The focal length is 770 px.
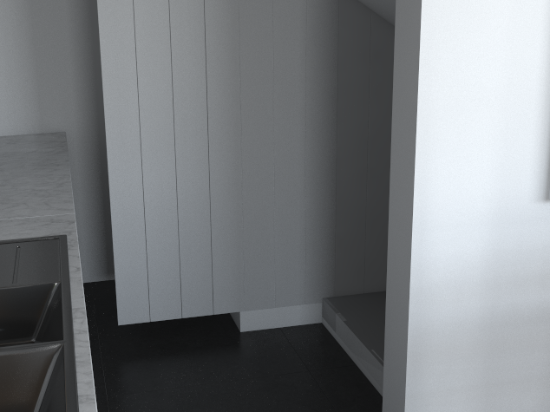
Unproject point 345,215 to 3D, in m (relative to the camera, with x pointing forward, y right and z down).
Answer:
(3.73, 0.34, 0.05)

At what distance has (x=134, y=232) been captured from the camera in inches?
136

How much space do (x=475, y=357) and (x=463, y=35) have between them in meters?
1.07

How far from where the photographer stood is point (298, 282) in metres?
3.76

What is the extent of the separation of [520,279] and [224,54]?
61.3 inches

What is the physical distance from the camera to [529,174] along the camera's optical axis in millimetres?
2520

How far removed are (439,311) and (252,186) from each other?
4.12ft

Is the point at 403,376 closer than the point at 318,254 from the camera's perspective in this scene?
Yes

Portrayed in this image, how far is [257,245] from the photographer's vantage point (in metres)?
3.64

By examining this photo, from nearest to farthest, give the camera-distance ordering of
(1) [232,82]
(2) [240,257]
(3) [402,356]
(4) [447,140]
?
(4) [447,140] < (3) [402,356] < (1) [232,82] < (2) [240,257]

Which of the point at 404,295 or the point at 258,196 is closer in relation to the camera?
the point at 404,295

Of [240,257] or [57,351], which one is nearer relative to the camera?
[57,351]

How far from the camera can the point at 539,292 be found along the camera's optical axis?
2656 millimetres

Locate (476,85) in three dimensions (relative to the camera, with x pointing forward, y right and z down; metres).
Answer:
(2.38, 0.61, -0.37)

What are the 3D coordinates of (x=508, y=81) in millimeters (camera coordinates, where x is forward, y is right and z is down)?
(2411, 707, -379)

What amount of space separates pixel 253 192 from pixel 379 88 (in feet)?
2.48

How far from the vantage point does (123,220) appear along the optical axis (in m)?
3.43

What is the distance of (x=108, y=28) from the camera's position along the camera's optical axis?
10.4ft

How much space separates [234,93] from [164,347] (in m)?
1.23

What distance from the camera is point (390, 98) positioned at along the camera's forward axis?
363 cm

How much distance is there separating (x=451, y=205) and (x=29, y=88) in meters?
2.47

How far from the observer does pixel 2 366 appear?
1.61 meters

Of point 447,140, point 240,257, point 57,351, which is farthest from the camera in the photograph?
point 240,257
